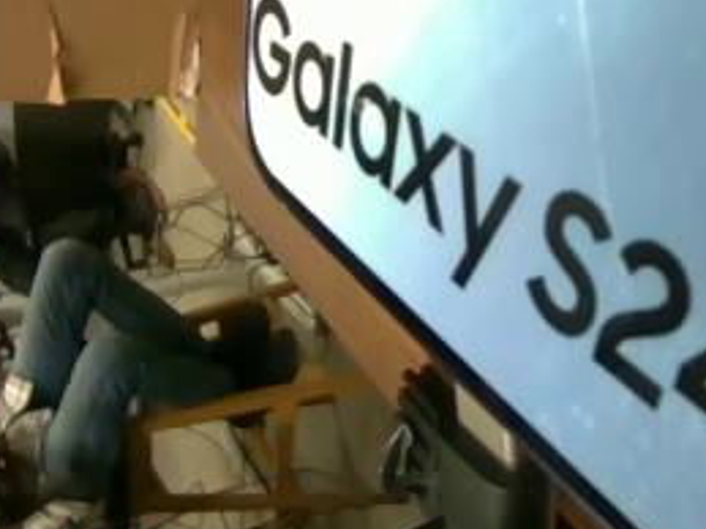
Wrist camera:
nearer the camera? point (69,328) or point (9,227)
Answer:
point (69,328)
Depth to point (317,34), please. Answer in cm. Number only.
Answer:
8
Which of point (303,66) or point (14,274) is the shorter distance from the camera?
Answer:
point (303,66)
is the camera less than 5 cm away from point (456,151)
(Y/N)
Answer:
N
